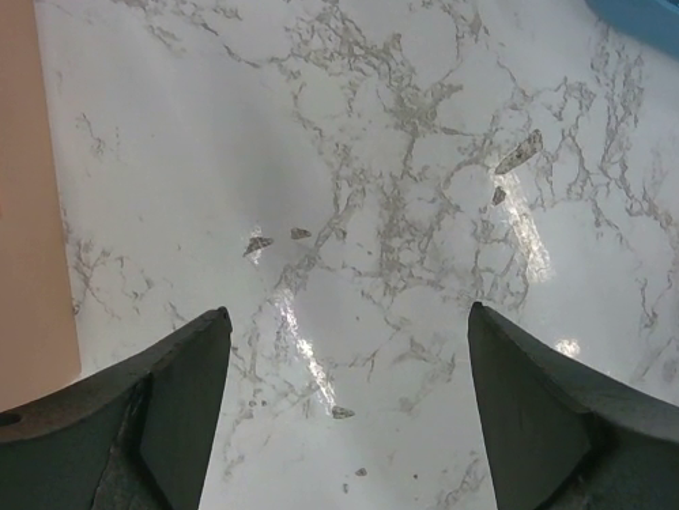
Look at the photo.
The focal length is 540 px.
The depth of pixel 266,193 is 0.241 metres.
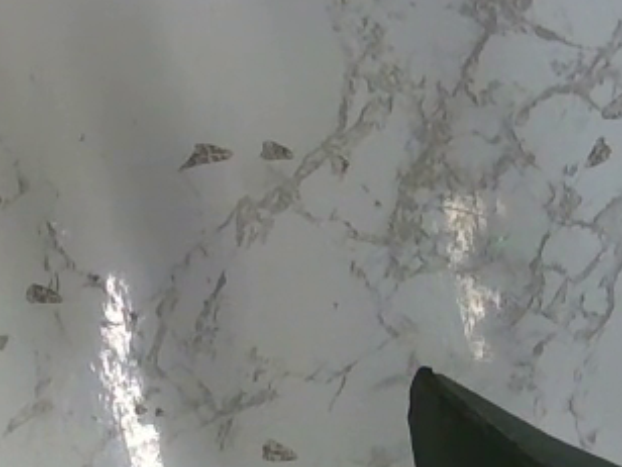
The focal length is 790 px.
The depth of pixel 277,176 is 0.231 metres.
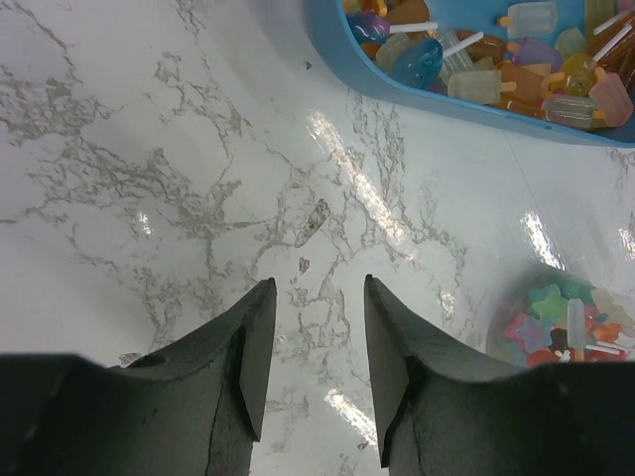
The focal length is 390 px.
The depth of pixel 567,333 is 0.213 metres.
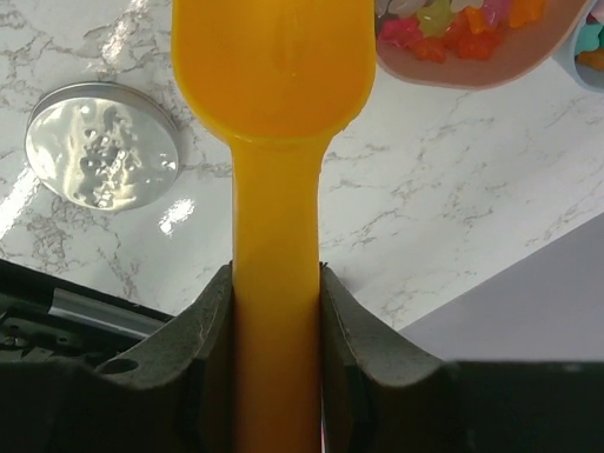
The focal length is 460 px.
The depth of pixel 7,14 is 0.205 metres.
